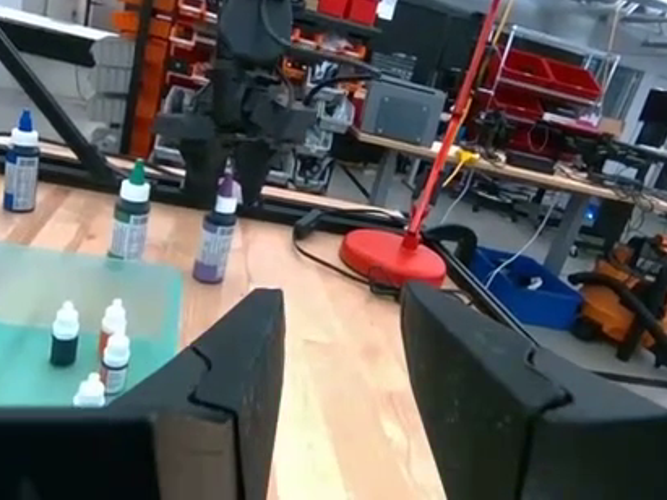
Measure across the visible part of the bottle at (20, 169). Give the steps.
Actual size ≈ 11.4 cm
Opposite edges: (18, 212), (25, 111)
Size in pixels = √((25 − 18)² + (212 − 111)²) = 101 px
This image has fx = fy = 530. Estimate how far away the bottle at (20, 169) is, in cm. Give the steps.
Distance = focal length × actual size ÷ size in pixels = 530 × 11.4 ÷ 101 = 59.8 cm
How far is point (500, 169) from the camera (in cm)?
233.9
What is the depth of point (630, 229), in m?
3.467
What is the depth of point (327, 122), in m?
2.231
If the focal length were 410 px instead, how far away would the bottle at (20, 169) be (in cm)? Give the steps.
Distance = focal length × actual size ÷ size in pixels = 410 × 11.4 ÷ 101 = 46.3 cm
